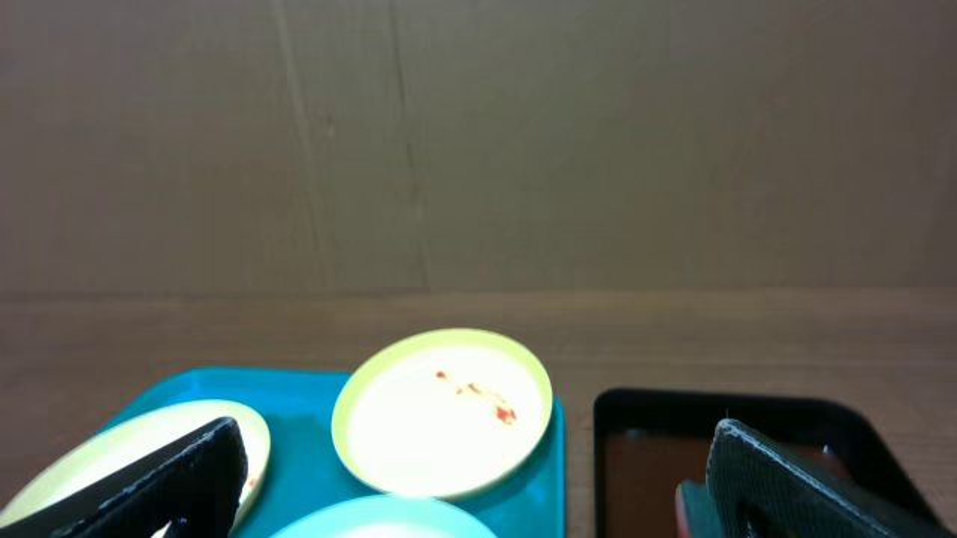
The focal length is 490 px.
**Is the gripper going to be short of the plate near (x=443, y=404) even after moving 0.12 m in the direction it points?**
Yes

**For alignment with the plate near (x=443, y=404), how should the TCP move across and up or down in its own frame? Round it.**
Move the gripper 3 cm left and 23 cm down.

